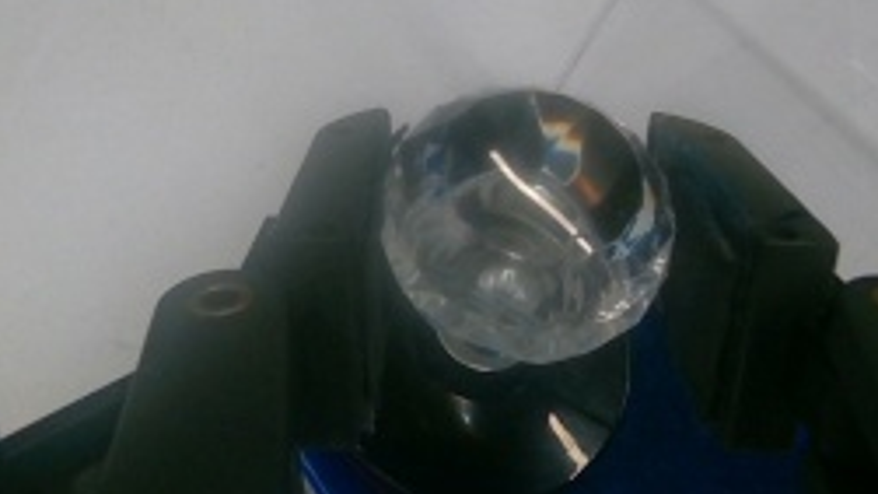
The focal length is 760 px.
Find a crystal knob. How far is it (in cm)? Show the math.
Location: (526, 225)
Edges: (385, 255), (666, 198)
Apparent span = sqrt((666 - 385)^2 + (255 - 198)^2) = 287 px
Physical span: about 3.3 cm
Depth = focal length * physical span / apparent span = 760 * 3.3 / 287 = 8.7 cm
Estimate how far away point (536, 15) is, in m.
0.209
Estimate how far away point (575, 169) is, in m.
0.087
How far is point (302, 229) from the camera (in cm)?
8.0
